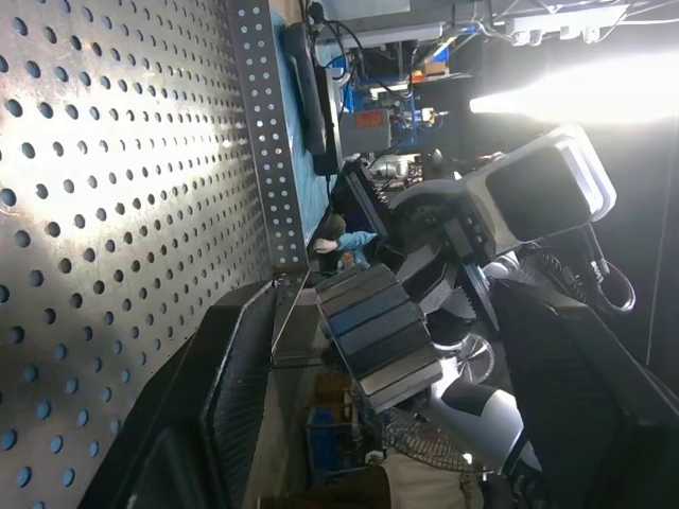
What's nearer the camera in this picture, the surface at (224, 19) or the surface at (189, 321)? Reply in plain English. The closer one is the surface at (189, 321).
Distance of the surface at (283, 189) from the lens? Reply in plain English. Roughly 0.449 meters from the viewpoint.
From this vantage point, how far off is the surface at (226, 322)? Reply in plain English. Approximately 0.078 meters.
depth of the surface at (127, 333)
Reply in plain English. 0.194 meters, roughly.
